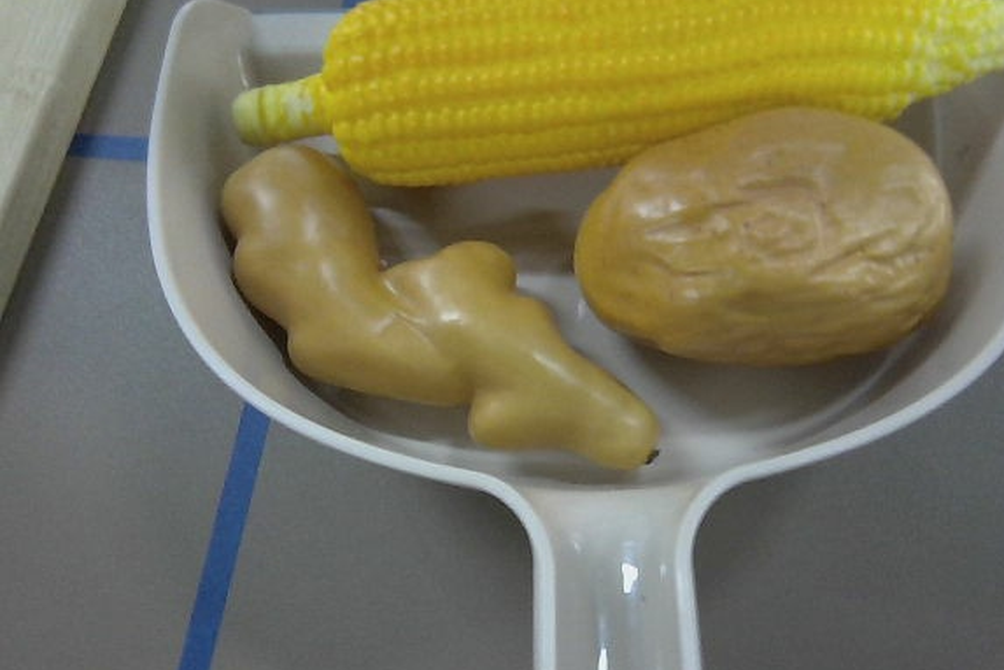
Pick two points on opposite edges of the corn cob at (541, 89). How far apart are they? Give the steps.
Physical size ≈ 17.5 cm
Endpoints: (256, 89), (952, 89)
Apparent size = 952 - 256 = 696 px
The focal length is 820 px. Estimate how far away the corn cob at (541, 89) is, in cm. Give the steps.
Depth = focal length · physical size / apparent size = 820 · 17.5 / 696 = 20.6 cm
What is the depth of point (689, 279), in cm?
18.2
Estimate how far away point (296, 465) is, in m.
0.27
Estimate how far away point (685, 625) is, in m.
0.15
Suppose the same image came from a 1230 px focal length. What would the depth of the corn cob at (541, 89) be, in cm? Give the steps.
Depth = focal length · physical size / apparent size = 1230 · 17.5 / 696 = 30.9 cm
